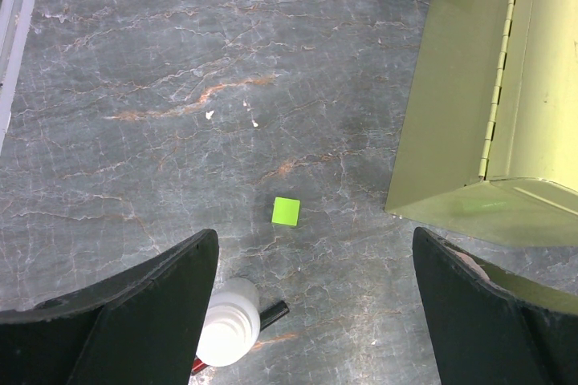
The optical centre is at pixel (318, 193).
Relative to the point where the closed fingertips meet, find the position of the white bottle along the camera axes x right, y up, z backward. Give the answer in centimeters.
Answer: (-4.7, -5.7, -4.6)
